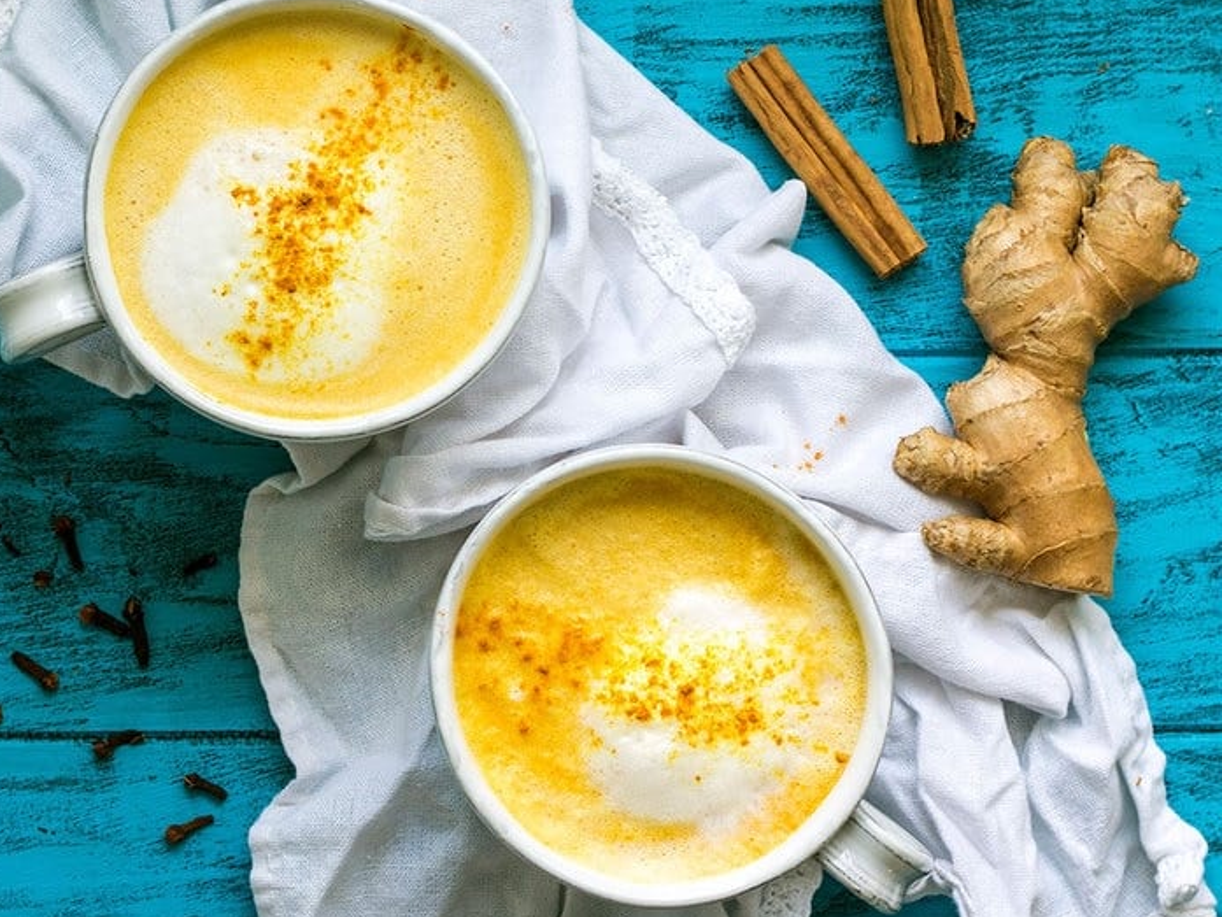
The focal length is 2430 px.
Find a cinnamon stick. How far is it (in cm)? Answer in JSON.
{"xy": [826, 162], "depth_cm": 58.8}
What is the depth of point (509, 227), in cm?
53.6
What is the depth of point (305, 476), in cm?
57.7
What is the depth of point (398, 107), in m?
0.534
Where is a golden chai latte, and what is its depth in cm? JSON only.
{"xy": [318, 213], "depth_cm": 52.4}
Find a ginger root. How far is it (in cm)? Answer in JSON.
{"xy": [1045, 363], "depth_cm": 57.2}
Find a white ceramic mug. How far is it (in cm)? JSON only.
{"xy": [102, 304], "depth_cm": 51.9}
